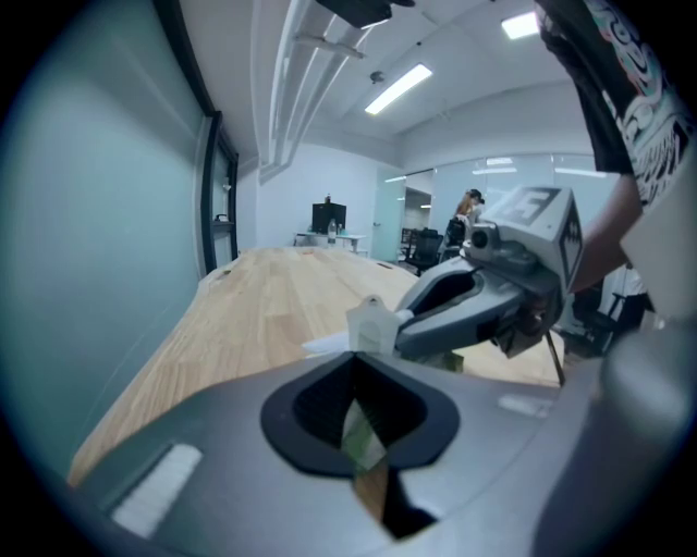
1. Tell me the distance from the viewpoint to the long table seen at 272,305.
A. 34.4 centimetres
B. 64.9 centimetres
A
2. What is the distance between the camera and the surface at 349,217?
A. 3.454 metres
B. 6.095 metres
A
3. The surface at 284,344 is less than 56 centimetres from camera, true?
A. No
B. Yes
B
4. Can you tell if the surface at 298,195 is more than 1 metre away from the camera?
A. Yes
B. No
A
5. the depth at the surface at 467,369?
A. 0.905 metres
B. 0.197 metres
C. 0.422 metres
B
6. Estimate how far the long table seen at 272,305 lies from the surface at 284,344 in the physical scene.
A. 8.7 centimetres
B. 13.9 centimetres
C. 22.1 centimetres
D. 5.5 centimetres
B
